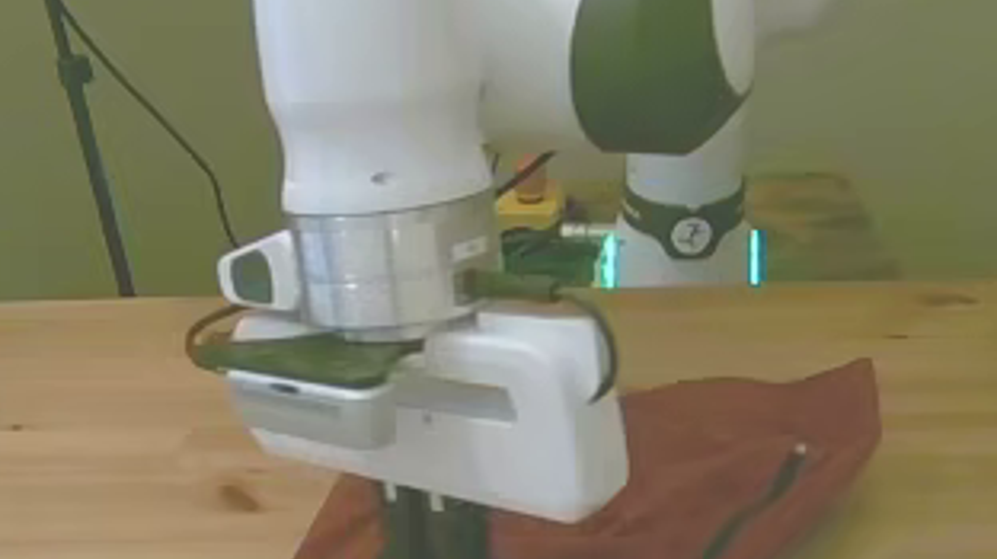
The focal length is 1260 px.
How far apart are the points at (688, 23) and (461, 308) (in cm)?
14.1
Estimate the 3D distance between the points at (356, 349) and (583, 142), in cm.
13.1
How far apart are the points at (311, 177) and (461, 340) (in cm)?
8.6
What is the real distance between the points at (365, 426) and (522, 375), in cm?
9.9
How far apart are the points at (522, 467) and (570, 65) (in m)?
0.163
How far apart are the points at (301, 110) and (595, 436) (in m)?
0.166
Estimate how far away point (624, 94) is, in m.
0.500
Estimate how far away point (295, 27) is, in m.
0.465
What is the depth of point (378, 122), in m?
0.470
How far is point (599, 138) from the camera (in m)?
0.529
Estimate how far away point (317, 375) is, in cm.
56.3
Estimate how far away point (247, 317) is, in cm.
56.5
